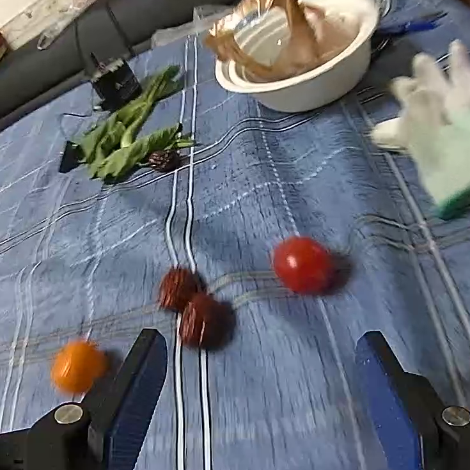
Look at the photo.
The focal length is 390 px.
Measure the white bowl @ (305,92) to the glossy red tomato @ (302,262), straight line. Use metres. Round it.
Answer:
0.15
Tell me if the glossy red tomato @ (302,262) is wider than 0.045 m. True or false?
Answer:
False.
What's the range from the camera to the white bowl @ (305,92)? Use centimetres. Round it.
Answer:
28
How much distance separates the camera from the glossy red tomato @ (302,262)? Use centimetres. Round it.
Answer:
19
